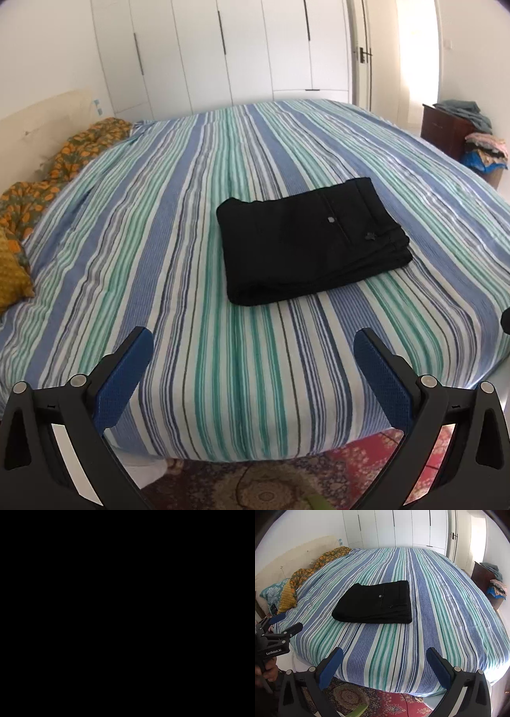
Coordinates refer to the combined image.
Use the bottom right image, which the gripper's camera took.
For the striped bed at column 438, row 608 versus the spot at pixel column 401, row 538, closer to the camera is the striped bed at column 438, row 608.
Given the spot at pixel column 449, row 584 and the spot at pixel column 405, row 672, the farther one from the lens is the spot at pixel column 449, row 584.
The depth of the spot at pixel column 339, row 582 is 23.7 inches.
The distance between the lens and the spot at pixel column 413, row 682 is 8.1 inches.
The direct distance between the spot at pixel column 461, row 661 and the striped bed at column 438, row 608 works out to 9.0 inches.
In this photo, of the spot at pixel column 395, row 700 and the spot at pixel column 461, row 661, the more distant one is the spot at pixel column 395, row 700.
